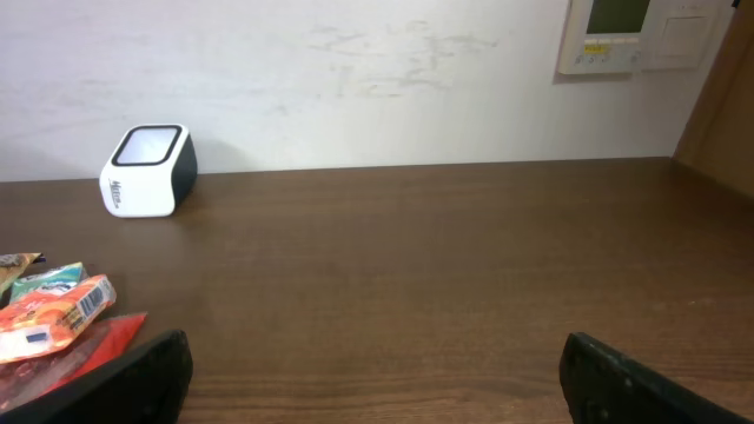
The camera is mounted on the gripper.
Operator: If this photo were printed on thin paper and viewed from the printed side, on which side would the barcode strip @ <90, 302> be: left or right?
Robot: Left.
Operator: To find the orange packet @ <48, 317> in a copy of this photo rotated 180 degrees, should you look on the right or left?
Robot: Right.
